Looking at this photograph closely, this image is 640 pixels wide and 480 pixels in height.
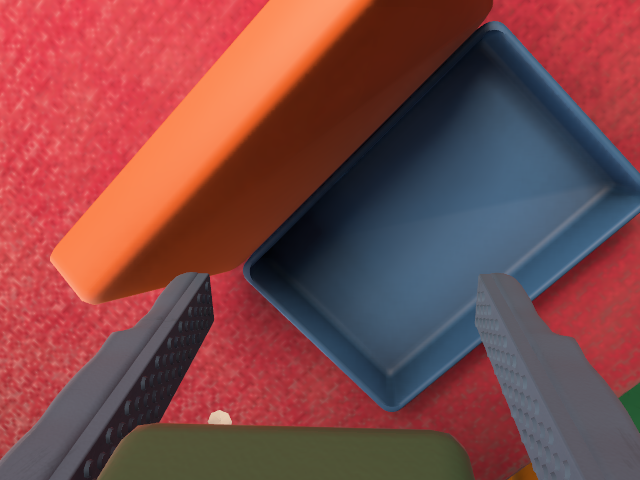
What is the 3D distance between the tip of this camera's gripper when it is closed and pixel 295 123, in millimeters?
59

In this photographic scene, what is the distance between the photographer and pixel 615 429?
0.094 m

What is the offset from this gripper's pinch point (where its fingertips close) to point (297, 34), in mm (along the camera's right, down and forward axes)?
(-13, -75, -17)

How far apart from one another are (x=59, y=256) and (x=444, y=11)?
15.8cm

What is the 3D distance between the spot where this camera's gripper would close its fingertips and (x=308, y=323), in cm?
14.1

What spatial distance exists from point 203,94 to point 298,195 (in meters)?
0.102

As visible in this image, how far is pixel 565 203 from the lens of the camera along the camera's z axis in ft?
0.996

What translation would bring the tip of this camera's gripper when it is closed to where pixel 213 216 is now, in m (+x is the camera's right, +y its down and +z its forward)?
(-0.045, -0.026, 0.026)

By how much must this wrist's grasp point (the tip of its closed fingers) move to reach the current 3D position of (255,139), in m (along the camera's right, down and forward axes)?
(-0.026, -0.048, -0.003)

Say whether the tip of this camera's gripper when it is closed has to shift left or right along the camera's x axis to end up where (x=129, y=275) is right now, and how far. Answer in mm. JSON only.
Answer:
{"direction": "left", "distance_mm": 70}

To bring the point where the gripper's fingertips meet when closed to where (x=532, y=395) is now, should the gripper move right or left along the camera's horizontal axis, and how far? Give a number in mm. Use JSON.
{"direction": "right", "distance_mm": 36}

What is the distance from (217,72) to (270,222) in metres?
0.109

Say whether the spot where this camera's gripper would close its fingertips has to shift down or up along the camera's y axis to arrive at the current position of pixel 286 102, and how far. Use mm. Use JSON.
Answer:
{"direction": "up", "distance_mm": 58}

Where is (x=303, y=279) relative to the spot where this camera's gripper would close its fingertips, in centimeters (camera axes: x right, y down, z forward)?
(-1.7, 0.6, 16.1)

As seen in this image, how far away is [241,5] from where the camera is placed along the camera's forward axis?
0.974 feet

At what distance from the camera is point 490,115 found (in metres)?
0.296

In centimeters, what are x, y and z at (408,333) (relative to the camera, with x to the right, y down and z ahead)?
(5.4, 5.7, 33.1)

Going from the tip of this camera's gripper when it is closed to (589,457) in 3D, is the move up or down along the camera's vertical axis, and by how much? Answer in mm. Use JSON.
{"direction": "down", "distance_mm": 18}

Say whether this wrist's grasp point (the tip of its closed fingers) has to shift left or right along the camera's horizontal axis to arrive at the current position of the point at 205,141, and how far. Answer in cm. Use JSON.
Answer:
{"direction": "left", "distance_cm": 4.0}

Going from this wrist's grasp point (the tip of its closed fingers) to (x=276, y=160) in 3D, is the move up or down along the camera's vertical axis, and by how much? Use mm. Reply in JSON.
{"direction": "up", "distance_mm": 46}
